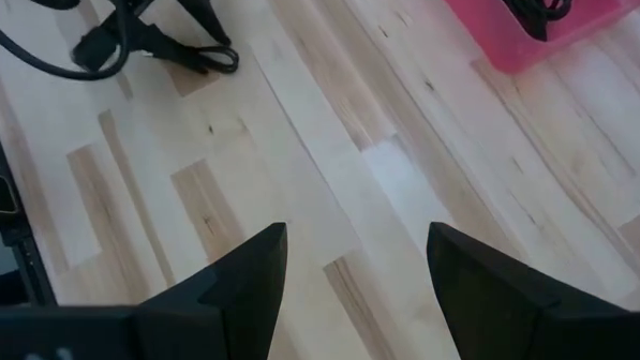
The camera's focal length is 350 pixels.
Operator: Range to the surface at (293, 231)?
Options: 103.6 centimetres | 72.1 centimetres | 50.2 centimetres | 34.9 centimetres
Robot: 34.9 centimetres
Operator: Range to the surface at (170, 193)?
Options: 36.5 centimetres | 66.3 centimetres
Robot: 36.5 centimetres
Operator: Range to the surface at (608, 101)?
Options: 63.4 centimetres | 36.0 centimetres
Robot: 36.0 centimetres
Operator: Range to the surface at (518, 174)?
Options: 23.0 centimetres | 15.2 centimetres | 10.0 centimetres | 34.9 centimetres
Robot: 34.9 centimetres
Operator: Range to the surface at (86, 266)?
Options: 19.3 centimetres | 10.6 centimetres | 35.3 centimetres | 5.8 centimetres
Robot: 35.3 centimetres
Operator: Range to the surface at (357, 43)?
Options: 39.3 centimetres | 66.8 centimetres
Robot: 39.3 centimetres
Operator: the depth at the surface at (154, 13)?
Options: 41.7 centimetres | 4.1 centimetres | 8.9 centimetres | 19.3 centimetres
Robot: 41.7 centimetres
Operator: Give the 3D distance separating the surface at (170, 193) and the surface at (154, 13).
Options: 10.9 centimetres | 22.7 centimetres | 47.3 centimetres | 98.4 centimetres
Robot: 22.7 centimetres
